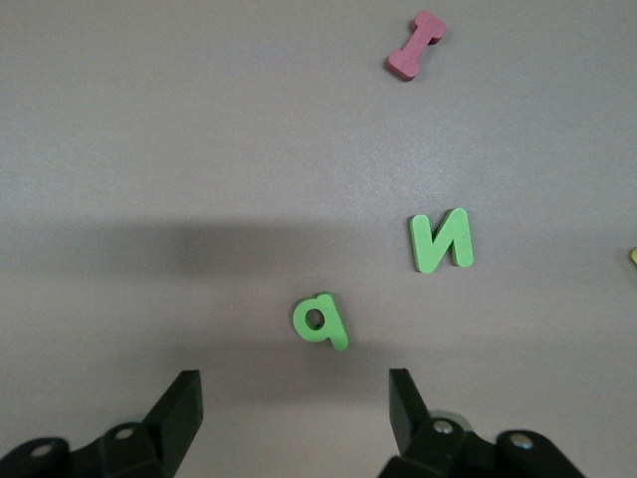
[INFO] the green P-like letter located at <330, 329> separation from fingertips: 47 millimetres
